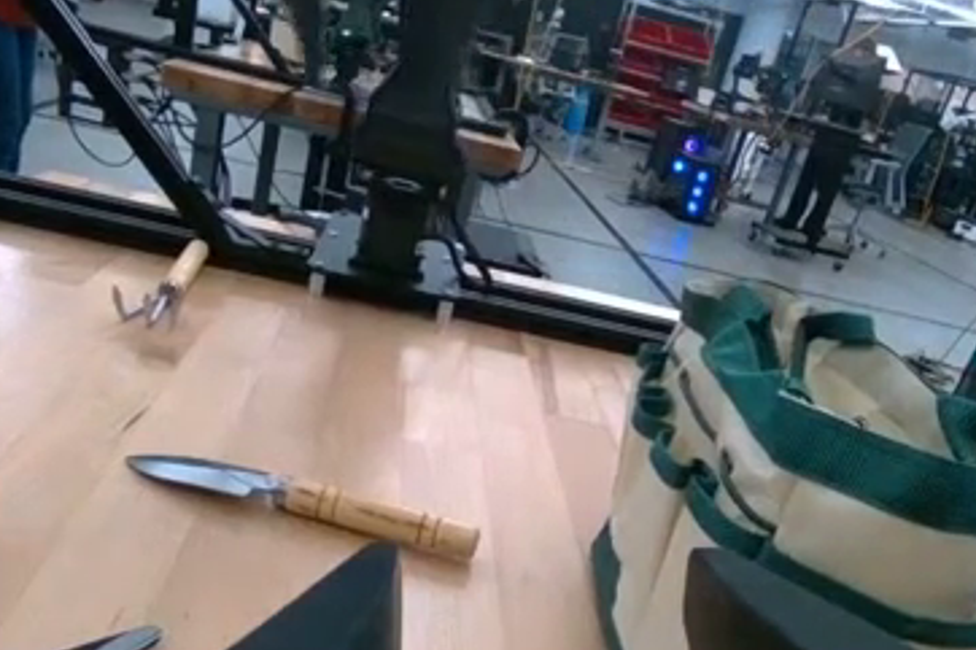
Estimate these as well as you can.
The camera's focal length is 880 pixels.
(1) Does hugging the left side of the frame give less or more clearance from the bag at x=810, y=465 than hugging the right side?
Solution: more
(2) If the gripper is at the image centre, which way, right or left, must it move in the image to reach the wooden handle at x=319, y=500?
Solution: left
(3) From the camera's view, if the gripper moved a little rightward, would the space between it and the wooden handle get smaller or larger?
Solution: larger
